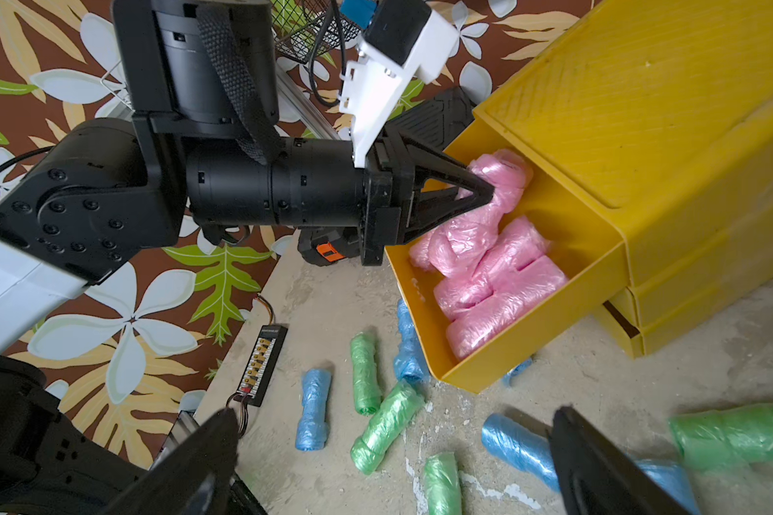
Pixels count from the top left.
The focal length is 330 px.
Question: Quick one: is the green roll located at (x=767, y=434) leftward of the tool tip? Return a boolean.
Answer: False

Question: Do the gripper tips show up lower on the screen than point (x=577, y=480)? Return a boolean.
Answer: False

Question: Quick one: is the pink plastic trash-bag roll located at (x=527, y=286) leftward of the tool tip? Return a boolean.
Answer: False

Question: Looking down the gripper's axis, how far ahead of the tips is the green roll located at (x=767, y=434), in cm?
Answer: 9.8 cm

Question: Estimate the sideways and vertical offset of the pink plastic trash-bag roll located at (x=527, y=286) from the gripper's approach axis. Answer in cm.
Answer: Right: 9.8 cm, then down: 5.2 cm

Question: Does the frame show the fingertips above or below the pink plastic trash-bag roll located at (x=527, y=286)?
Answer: Below

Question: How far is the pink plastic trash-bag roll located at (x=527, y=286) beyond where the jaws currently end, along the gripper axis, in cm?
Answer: 14.3 cm

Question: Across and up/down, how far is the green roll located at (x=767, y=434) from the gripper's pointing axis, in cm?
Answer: Right: 27.6 cm, then down: 14.3 cm

